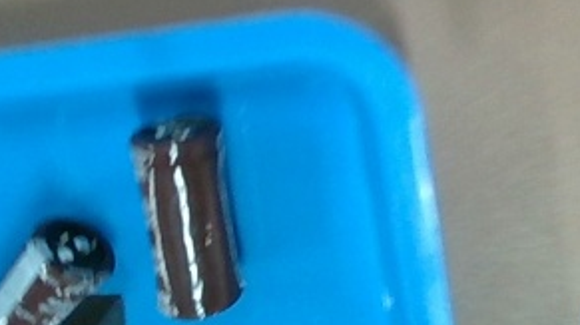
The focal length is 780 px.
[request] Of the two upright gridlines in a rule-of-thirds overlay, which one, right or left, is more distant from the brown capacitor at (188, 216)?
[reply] Right.
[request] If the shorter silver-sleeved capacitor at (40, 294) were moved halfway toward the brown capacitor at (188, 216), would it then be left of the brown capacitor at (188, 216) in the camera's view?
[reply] Yes.
